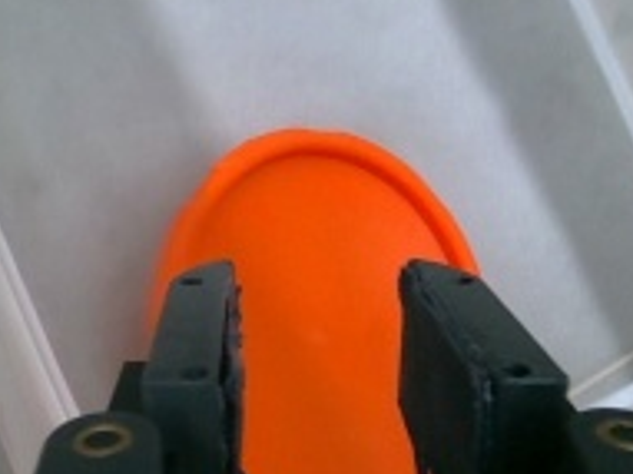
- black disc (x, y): not visible
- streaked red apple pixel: not in the image
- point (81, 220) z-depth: 0.27 m
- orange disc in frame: YES
